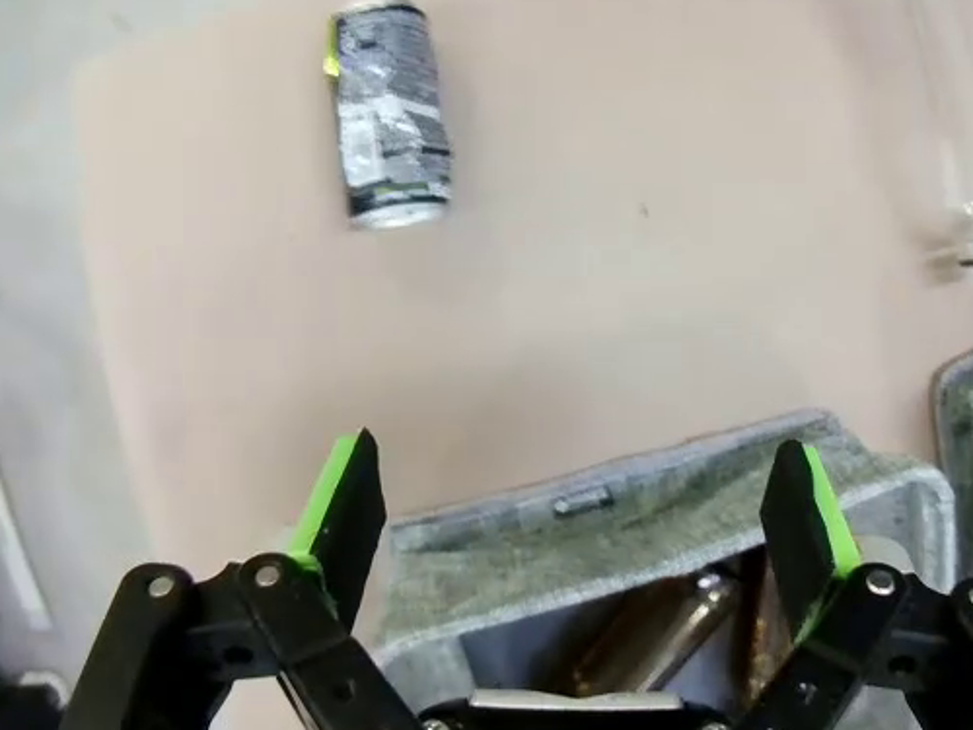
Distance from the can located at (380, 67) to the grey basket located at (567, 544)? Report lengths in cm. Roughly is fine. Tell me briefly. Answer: Just about 25 cm.
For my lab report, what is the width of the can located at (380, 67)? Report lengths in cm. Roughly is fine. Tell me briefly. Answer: Probably around 5 cm.
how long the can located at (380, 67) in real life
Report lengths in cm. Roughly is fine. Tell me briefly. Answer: 12 cm or so.
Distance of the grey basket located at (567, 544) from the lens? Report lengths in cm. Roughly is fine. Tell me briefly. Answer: About 33 cm from the camera.
